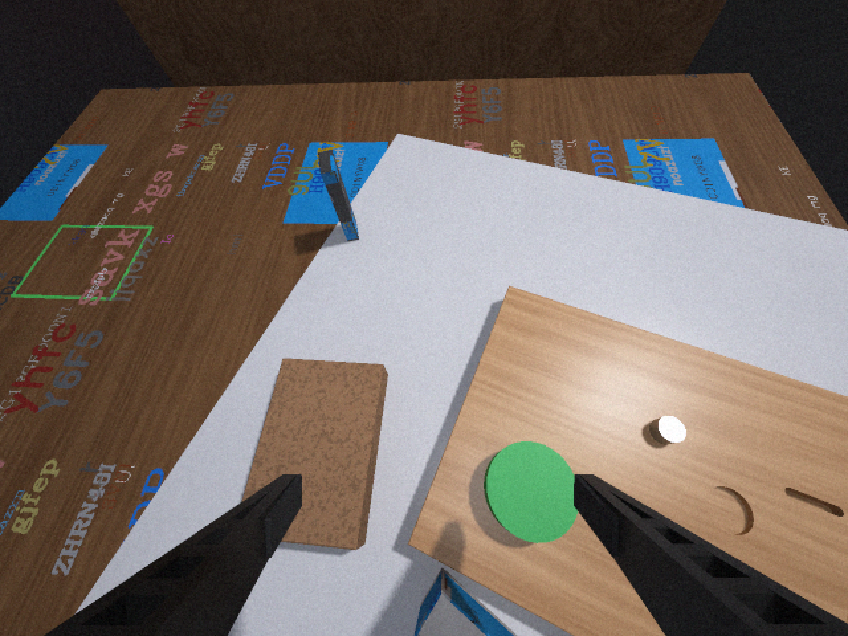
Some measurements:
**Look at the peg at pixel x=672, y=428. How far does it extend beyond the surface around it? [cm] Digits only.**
0.9

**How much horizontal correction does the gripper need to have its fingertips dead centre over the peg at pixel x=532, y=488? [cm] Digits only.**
4.2

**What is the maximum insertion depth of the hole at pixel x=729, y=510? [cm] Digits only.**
0.3

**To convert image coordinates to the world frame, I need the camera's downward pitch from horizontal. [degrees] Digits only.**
63

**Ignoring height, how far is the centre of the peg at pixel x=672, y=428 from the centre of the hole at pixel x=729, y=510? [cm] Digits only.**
4.1

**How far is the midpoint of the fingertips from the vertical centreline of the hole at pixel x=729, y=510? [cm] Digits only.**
13.6

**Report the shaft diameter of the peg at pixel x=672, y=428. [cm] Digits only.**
1.3

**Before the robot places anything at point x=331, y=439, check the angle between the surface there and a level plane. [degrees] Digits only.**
0

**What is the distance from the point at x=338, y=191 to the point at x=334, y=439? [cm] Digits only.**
15.6

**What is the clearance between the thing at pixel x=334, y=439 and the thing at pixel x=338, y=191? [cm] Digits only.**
10.6

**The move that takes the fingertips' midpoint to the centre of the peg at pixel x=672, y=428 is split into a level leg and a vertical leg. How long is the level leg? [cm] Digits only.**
11.9

